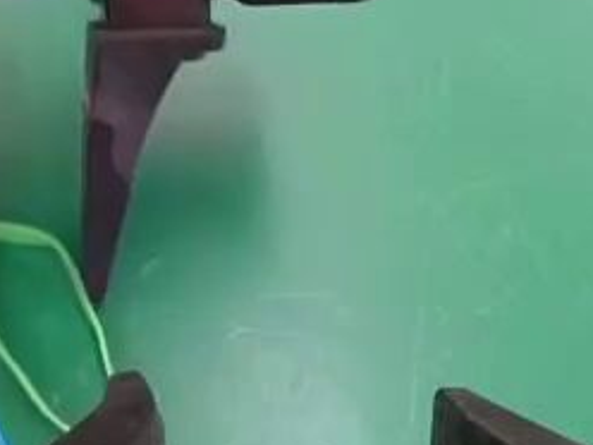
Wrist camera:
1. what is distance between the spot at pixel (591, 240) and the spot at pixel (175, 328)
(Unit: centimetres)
About 13.2 cm
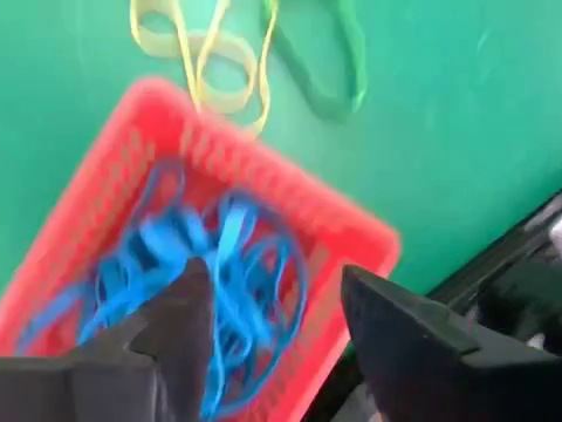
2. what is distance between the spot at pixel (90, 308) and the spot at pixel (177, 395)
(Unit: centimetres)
About 11.8 cm
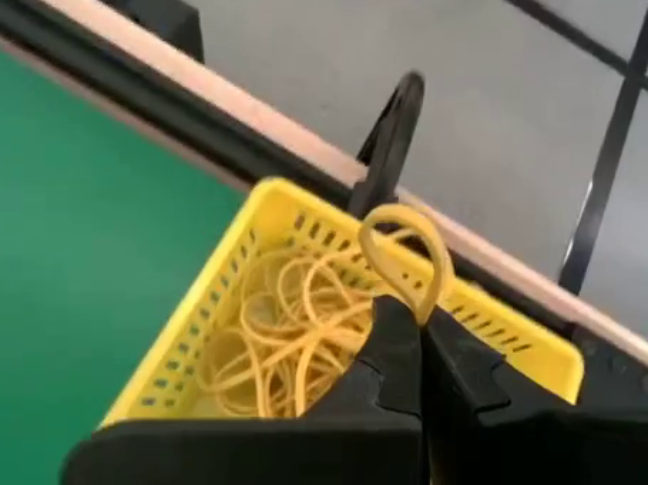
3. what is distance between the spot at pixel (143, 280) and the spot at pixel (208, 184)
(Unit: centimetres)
About 5.6 cm
